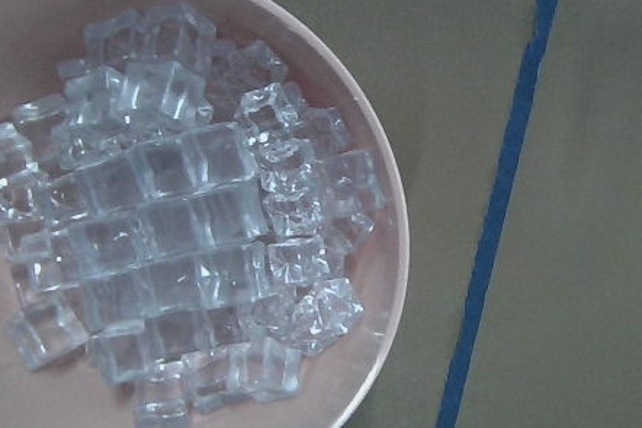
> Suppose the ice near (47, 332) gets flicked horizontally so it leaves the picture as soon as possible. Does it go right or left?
Left.
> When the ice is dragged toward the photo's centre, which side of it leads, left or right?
Right.
